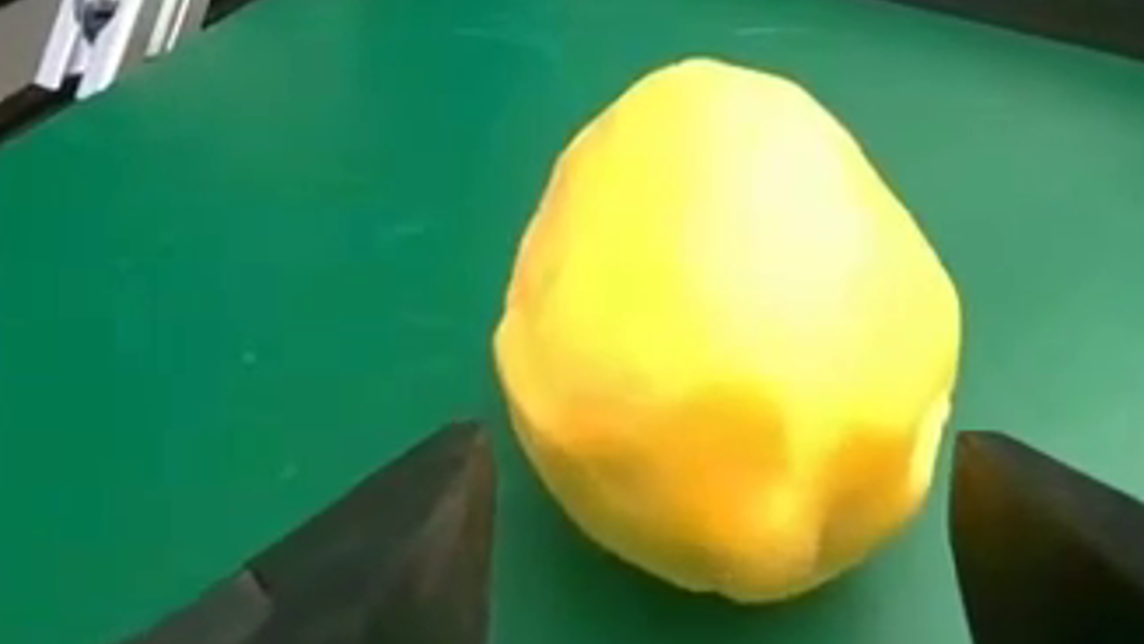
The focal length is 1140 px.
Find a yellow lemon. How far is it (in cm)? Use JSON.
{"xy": [729, 334], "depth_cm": 10.6}
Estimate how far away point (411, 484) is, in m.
0.090
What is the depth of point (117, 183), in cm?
19.3
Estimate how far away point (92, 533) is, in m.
0.138
